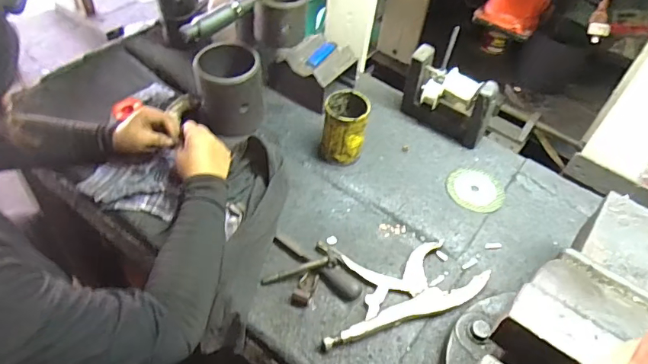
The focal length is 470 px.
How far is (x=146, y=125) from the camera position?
75.0 centimetres

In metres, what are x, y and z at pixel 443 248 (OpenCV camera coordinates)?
(0.188, 0.105, 0.739)

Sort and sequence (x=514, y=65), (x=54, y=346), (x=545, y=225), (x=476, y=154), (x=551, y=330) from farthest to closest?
(x=514, y=65) → (x=476, y=154) → (x=545, y=225) → (x=54, y=346) → (x=551, y=330)

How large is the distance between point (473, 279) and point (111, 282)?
952 mm

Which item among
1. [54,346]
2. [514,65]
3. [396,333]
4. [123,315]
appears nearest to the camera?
[54,346]

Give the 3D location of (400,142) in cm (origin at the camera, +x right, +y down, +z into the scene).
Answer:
(14.6, -7.6, 89.1)

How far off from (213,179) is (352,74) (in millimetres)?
409

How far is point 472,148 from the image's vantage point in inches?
34.85

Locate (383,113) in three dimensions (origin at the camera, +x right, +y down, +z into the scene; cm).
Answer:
(11.8, -13.6, 93.1)

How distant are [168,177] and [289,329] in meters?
0.327

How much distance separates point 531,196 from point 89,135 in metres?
0.759

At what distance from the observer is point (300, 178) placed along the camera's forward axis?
81.9 centimetres

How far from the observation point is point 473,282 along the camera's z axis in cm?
70.1

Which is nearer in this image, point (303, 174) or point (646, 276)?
point (646, 276)

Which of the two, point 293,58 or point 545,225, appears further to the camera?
point 293,58

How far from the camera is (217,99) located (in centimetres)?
80.1

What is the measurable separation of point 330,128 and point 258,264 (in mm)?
254

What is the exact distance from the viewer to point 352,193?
806 millimetres

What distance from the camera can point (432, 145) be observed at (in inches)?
35.38

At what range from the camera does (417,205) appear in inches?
31.34

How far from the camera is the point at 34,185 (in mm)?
984

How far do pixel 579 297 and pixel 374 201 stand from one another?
418 millimetres

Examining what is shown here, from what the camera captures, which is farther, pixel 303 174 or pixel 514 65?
pixel 514 65
